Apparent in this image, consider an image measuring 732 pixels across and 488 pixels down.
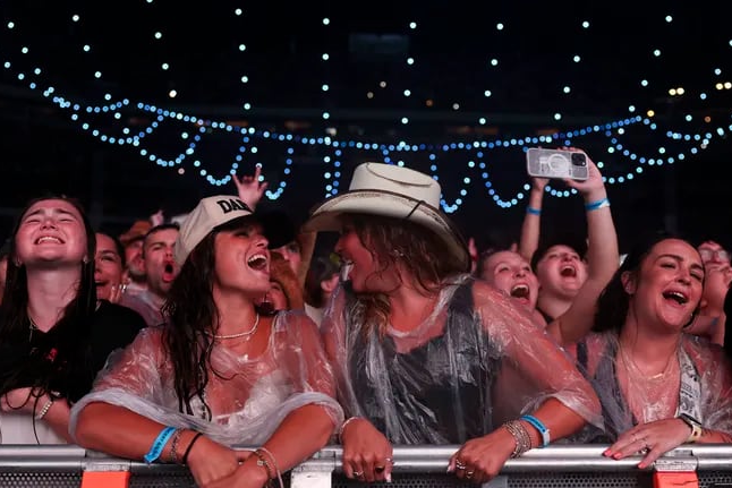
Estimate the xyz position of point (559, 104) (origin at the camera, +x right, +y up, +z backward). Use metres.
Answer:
(3.38, 2.44, -17.00)

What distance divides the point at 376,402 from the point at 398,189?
56cm

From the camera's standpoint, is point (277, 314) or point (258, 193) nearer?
point (277, 314)

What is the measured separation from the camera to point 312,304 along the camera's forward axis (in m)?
4.41

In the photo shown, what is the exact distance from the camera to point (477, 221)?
18.4 metres

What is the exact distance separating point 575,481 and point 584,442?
357 mm

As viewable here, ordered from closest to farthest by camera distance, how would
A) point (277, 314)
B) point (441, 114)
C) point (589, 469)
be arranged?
point (589, 469)
point (277, 314)
point (441, 114)

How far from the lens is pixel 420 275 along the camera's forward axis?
2.47 meters

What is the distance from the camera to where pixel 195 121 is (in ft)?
33.0

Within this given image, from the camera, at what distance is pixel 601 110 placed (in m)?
14.5

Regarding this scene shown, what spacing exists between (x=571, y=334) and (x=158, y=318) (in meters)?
1.66

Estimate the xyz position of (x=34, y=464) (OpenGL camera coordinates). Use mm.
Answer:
(-643, -428, -1886)

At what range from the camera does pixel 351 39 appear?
14488 mm

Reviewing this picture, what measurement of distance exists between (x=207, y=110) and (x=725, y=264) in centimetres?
1315

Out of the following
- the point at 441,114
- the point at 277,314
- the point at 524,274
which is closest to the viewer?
the point at 277,314

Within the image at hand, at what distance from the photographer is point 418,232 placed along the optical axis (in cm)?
253

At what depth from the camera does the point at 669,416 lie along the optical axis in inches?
99.9

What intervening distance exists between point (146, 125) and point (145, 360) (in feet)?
54.6

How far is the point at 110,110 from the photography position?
419 inches

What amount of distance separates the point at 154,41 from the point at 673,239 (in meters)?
8.45

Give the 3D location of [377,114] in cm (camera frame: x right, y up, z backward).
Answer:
(21, 232, -1751)

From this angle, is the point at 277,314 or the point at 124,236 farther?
the point at 124,236

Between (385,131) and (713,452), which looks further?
(385,131)
